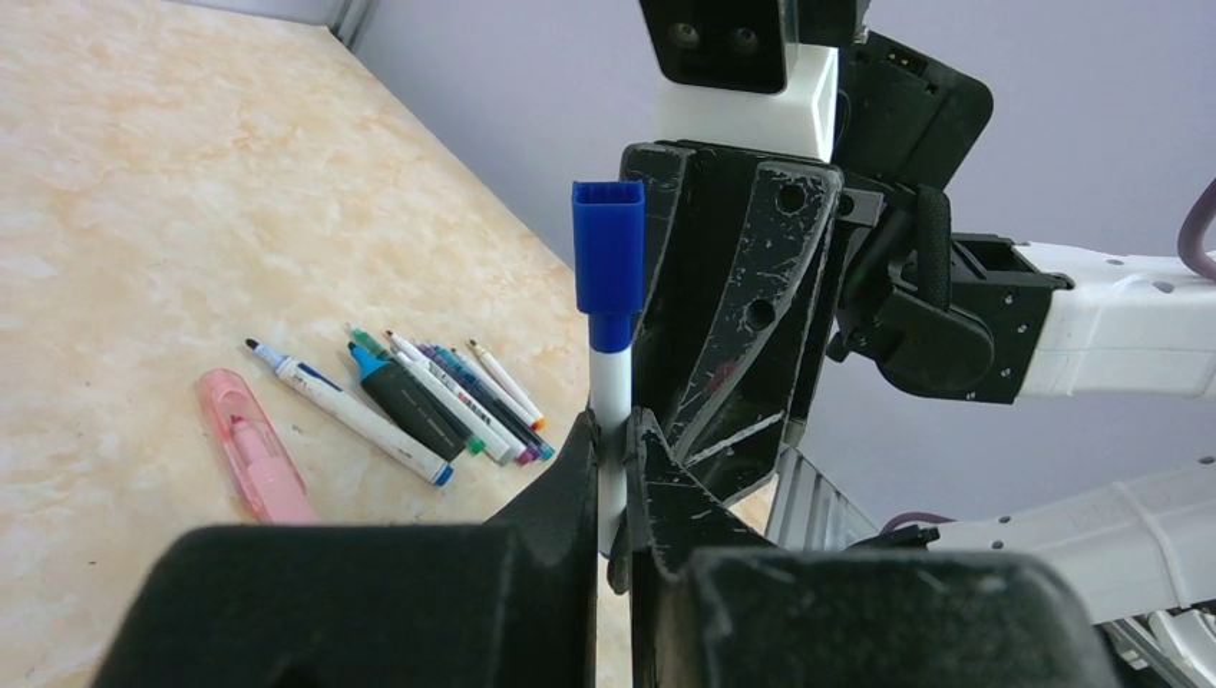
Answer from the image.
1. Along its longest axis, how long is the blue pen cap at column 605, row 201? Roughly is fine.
around 34 millimeters
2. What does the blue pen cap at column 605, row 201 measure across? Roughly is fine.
Around 13 millimeters, I'd say.
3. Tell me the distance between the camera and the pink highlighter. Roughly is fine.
Roughly 300 millimeters from the viewpoint.
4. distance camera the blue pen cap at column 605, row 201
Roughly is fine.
Somewhere near 117 millimeters.
